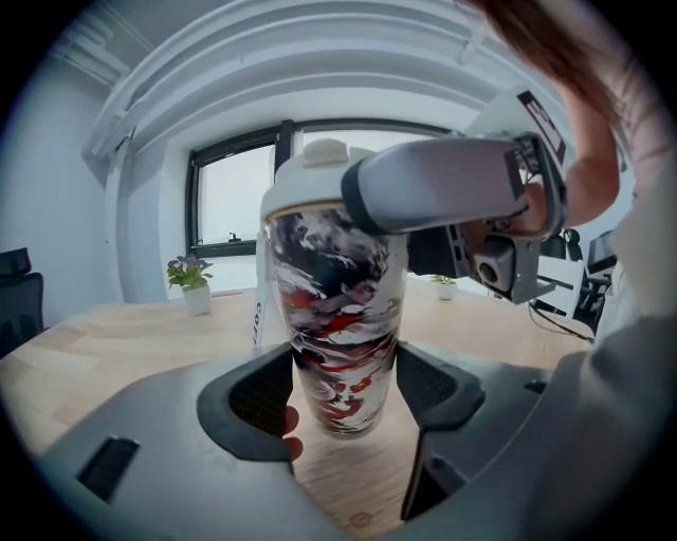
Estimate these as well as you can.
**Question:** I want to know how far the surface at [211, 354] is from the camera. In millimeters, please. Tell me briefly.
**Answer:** I'd say 186 millimeters.

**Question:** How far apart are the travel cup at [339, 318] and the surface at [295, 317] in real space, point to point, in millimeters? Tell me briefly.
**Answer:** Just about 20 millimeters.

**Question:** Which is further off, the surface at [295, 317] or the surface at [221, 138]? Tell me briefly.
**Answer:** The surface at [221, 138] is farther.

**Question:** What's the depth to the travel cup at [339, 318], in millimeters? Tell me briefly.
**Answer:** I'd say 60 millimeters.

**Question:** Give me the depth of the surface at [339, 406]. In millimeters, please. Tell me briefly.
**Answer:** The surface at [339, 406] sits about 74 millimeters away.

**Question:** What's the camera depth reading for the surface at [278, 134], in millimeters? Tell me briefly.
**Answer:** Close to 880 millimeters.

